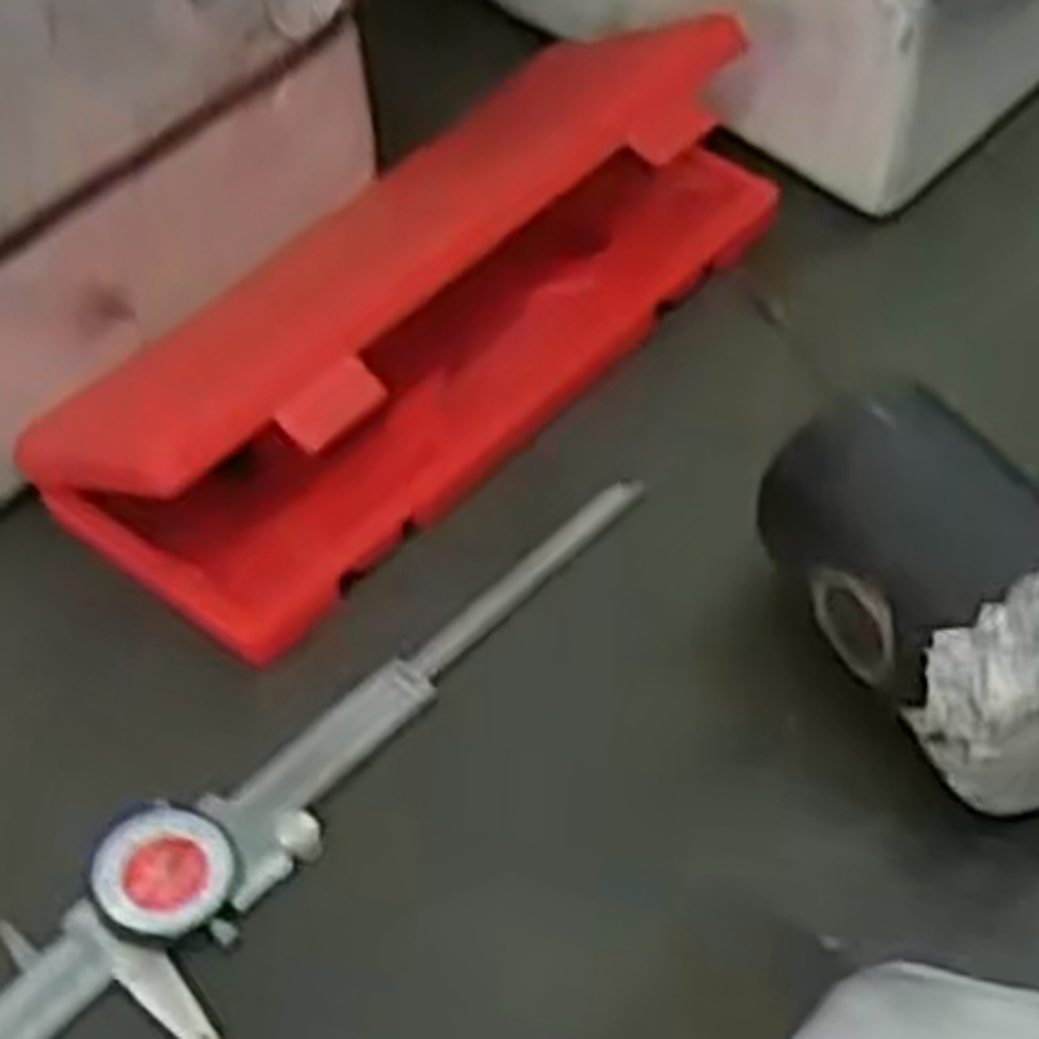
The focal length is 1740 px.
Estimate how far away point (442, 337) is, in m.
0.510
